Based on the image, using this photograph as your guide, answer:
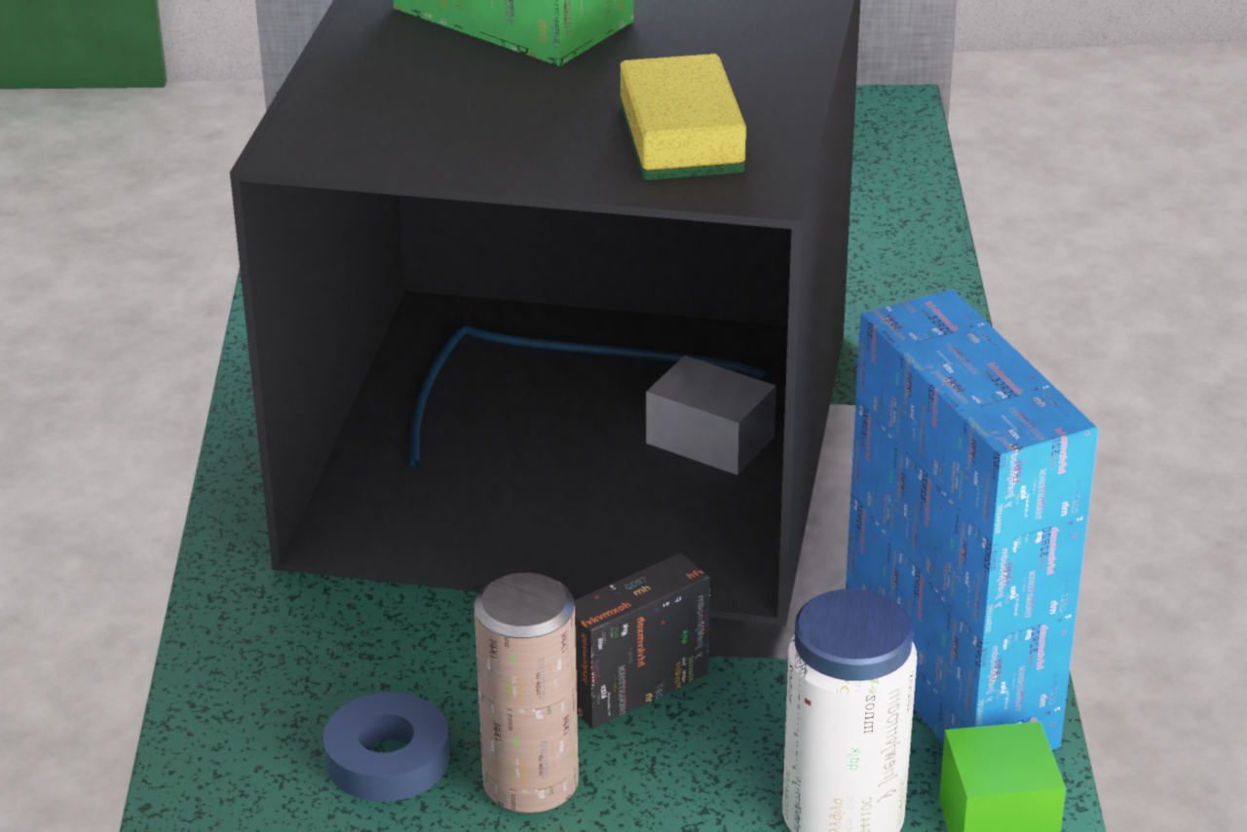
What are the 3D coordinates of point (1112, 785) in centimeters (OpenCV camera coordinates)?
(51.1, 38.7, 273.3)

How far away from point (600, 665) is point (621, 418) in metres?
0.301

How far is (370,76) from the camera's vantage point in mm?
1546

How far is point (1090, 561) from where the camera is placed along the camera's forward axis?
3042mm

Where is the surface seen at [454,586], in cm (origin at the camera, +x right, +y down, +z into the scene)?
(-10.3, 10.5, 159.8)

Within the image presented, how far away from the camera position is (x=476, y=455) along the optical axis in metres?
1.705

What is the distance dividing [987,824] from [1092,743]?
1.440 m

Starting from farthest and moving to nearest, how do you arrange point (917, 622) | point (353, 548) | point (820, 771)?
point (353, 548), point (917, 622), point (820, 771)

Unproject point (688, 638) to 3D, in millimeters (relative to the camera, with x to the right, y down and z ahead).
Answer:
(37, 128, 1506)

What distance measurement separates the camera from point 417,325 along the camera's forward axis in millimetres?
1831

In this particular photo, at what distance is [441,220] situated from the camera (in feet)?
6.001

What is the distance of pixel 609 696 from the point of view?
4.883 feet

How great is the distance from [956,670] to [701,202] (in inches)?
11.57

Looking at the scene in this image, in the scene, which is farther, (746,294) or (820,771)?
(746,294)

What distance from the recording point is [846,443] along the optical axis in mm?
1721

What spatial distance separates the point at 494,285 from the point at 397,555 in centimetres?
29.9

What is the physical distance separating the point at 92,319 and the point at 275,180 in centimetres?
209.2

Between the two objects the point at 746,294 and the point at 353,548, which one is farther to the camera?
the point at 746,294

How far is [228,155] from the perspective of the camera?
3.838 m

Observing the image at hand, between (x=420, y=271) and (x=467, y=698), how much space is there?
1.424 feet

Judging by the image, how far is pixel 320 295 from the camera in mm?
1645

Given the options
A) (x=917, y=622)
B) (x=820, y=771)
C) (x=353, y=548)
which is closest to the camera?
(x=820, y=771)
